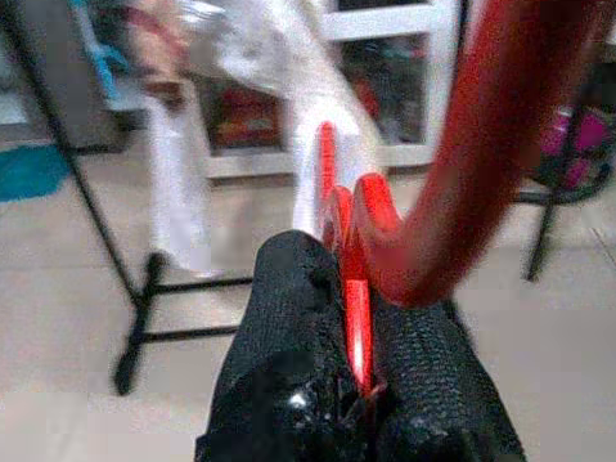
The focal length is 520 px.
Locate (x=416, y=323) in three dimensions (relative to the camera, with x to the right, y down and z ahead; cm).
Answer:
(1.4, 1.2, 6.6)

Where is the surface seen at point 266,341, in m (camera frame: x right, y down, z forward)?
(-0.005, 0.014, 0.064)

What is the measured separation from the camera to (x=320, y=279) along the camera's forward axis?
0.074 meters

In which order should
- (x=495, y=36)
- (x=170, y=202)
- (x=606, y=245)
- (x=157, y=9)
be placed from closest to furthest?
1. (x=495, y=36)
2. (x=157, y=9)
3. (x=170, y=202)
4. (x=606, y=245)

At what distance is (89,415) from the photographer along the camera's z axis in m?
0.950

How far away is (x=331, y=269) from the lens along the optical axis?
77 millimetres

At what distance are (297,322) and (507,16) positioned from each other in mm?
42

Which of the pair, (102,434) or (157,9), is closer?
(157,9)

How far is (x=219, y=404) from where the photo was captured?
0.062 meters

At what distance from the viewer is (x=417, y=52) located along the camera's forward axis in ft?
3.829

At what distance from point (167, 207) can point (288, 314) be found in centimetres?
76.4

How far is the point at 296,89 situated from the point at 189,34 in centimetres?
15.4

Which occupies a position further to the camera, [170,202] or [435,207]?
[170,202]

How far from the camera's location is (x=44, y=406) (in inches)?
38.32

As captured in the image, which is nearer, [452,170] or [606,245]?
[452,170]

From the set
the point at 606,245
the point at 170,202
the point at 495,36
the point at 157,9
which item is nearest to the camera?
the point at 495,36

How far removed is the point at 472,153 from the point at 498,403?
0.030 meters

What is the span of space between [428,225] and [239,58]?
647mm

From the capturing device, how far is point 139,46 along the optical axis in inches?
23.49

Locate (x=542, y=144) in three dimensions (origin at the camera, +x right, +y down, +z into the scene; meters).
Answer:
(0.024, -0.009, 0.054)

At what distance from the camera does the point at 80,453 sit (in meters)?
0.904

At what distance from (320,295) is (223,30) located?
2.080 feet

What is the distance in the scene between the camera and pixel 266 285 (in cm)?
7.5
